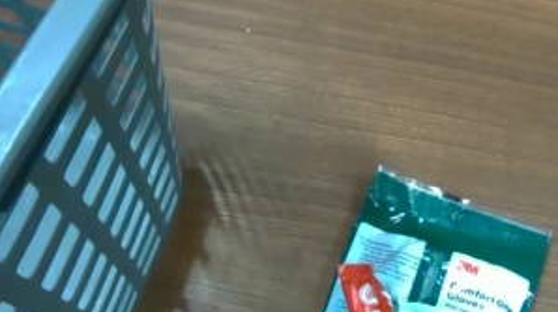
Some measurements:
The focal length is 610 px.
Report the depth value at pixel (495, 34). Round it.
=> 51 centimeters
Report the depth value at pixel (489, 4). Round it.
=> 52 centimeters
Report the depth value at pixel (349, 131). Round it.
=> 48 centimeters
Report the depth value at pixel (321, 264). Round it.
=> 43 centimeters
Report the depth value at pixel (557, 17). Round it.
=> 51 centimeters
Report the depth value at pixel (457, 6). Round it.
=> 52 centimeters
